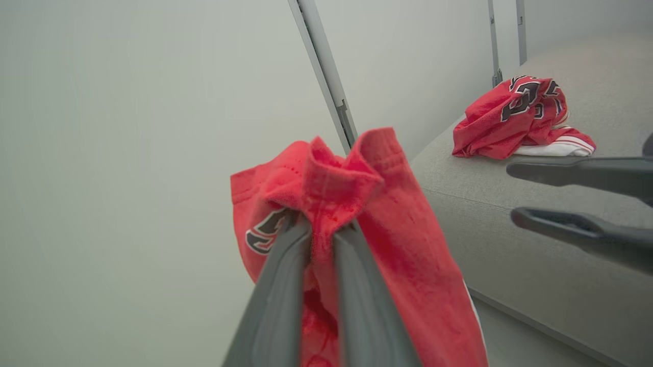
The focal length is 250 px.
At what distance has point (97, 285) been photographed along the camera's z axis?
47.1 cm

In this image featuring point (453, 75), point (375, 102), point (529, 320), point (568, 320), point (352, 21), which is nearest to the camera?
point (568, 320)

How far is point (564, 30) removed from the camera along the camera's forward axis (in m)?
1.025

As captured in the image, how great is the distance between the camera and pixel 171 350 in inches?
22.57

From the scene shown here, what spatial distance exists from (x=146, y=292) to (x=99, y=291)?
0.084m

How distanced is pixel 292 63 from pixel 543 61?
0.858m

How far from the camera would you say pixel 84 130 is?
1.406ft

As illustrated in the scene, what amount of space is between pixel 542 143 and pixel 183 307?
81.7 centimetres

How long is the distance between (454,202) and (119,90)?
663 mm

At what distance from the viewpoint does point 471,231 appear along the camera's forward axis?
0.454 meters

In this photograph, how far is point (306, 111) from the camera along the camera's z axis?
0.701m

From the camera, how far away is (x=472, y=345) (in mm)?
144

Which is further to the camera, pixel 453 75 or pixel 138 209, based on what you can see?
pixel 453 75

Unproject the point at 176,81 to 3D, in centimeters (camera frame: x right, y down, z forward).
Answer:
(-30.4, -19.1, 50.4)

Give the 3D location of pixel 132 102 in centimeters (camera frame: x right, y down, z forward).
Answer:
(-36.7, -13.8, 46.5)

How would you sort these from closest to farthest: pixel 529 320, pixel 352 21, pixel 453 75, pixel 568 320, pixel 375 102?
1. pixel 568 320
2. pixel 529 320
3. pixel 352 21
4. pixel 375 102
5. pixel 453 75

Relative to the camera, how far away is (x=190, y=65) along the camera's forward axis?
0.512 meters

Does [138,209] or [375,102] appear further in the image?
[375,102]

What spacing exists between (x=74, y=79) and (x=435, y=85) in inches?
44.60

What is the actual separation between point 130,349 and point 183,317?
11.6 centimetres

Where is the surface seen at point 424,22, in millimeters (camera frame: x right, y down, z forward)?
(378, -588, 949)

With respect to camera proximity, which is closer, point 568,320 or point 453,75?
point 568,320

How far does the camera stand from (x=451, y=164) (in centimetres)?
53.4
